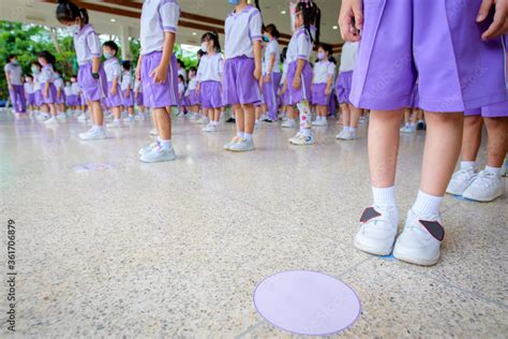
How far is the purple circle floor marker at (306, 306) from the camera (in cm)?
62.2
